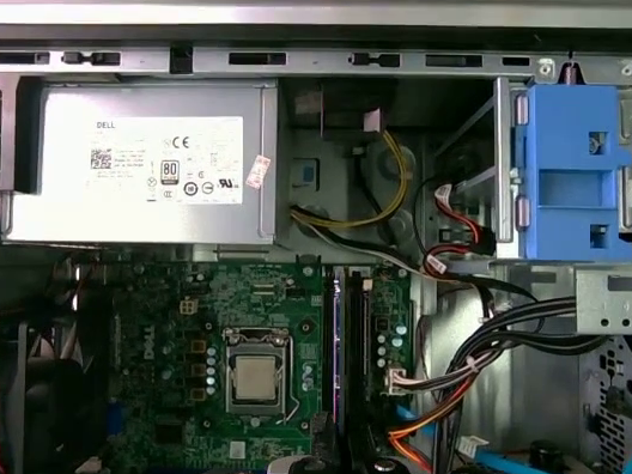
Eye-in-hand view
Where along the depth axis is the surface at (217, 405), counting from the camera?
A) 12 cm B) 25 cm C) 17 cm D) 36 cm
D
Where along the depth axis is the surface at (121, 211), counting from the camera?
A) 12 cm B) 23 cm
B
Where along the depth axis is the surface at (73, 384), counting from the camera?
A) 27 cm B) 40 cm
A
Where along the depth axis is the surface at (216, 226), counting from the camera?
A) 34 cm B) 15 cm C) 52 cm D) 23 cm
D
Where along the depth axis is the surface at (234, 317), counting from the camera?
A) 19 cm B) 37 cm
B
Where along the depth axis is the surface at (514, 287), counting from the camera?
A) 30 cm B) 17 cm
A
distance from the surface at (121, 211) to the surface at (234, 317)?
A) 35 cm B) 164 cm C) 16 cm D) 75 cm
C
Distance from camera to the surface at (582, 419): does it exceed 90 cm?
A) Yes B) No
B
